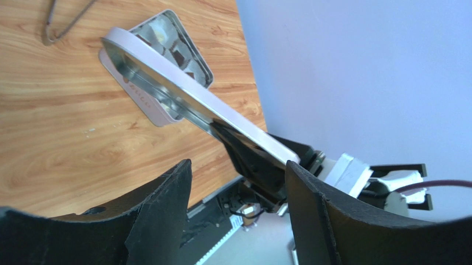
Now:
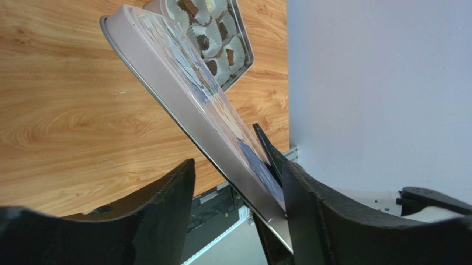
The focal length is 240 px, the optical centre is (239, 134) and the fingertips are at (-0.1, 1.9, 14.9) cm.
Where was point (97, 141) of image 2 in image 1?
[74, 176]
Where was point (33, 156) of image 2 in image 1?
[15, 200]
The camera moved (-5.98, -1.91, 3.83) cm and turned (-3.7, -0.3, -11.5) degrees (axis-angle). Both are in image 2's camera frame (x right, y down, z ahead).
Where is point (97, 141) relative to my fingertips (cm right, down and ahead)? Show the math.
Match in image 1: (74, 176)
Lens distortion: small
Without the rotation = (74, 176) rotated by (3.7, 0.3, 11.5) degrees = (73, 127)
Disparity in x = 73 - 97 = -24 px
Pixels from centre = 73 - 239 = -166 px
Depth = (focal length * move right - pixels from centre * move ahead) / disparity = (240 * (-5.98) - (-166) * 3.83) / (-24) = (-1435.2 - (-635.78)) / (-24) = -799.42 / (-24) = 33.3 cm
Right of the camera ~ -19.9 cm
Down from the camera ~ 0.9 cm
Offset = (right, down, depth) - fingertips = (-19.9, 0.9, 33.3) - (-0.1, 1.9, 14.9) = (-19.8, -1.0, 18.4) cm
Between the fingers? no
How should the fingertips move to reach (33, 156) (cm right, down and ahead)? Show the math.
Match in image 1: (15, 200)
Lens distortion: small
Without the rotation = (15, 200) rotated by (3.7, 0.3, 11.5) degrees = (12, 139)
Disparity in x = 12 - 33 = -21 px
Pixels from centre = 12 - 239 = -227 px
Depth = (focal length * move right - pixels from centre * move ahead) / disparity = (240 * (-5.98) - (-227) * 3.83) / (-21) = (-1435.2 - (-869.41)) / (-21) = -565.79 / (-21) = 26.9 cm
Right of the camera ~ -23.4 cm
Down from the camera ~ 2.5 cm
Offset = (right, down, depth) - fingertips = (-23.4, 2.5, 26.9) - (-0.1, 1.9, 14.9) = (-23.3, 0.6, 12.0) cm
Between the fingers? no
